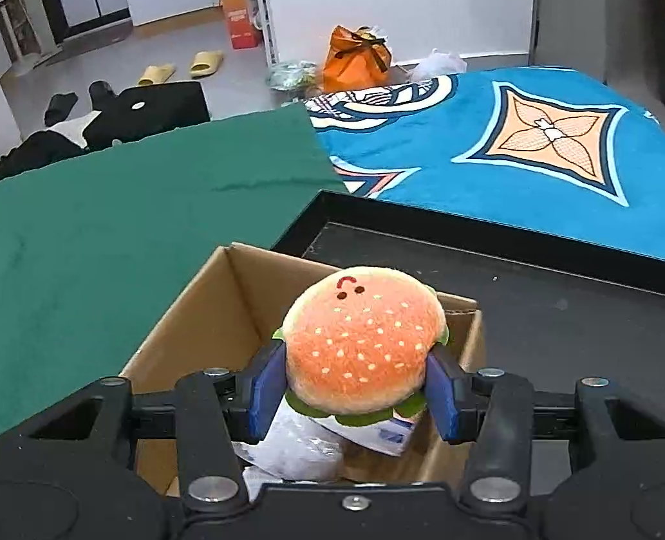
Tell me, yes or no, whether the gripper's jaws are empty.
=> No, they're holding something.
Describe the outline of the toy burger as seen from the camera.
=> The toy burger has a rounded, roughly oval outline.
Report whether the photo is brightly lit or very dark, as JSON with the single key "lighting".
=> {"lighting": "brightly lit"}
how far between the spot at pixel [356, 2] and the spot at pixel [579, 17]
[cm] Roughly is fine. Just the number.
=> 69
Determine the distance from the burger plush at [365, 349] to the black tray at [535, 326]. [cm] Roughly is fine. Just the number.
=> 23
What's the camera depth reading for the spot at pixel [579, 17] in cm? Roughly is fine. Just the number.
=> 115
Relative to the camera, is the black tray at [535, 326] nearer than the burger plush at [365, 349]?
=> nope
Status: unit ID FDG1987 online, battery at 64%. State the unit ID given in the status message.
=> The unit ID is FDG1987.
